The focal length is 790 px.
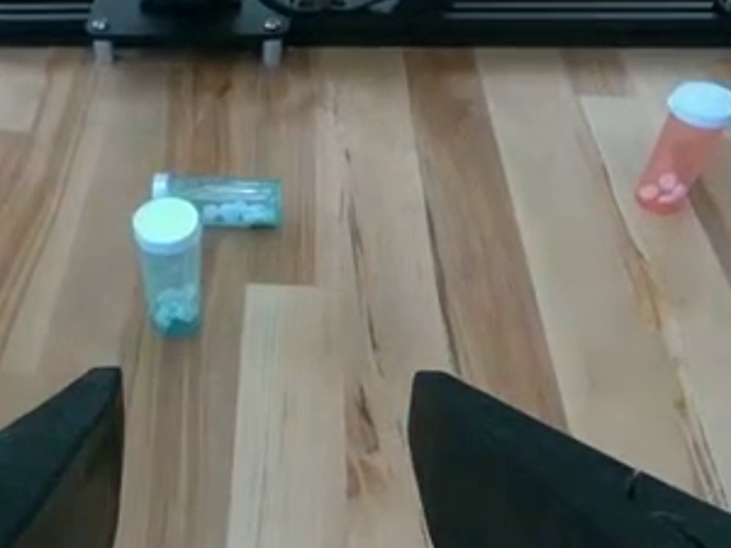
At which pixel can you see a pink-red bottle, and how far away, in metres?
(676, 144), 0.402 metres

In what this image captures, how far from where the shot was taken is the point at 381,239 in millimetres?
397

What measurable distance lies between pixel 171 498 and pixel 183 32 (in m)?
0.298

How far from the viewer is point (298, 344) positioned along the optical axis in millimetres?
348

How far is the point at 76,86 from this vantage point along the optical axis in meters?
0.465

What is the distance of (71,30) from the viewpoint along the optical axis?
485mm

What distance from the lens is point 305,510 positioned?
0.975ft

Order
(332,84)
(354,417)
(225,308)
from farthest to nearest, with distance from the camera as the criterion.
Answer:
(332,84) > (225,308) > (354,417)

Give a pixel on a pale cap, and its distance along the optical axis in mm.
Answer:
(166, 220), 308 mm

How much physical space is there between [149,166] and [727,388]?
0.291 metres

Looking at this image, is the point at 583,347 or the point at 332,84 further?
the point at 332,84

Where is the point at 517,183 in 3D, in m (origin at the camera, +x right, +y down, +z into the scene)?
(0.076, -0.047, 0.434)

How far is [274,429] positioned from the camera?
1.044 feet

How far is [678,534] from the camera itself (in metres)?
0.069

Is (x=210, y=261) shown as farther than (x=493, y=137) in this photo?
No

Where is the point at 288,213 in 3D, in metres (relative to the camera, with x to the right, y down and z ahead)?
(-0.041, -0.031, 0.405)

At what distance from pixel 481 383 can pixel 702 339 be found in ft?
0.332

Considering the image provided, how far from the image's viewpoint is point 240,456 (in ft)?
1.013

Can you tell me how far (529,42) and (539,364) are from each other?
250mm
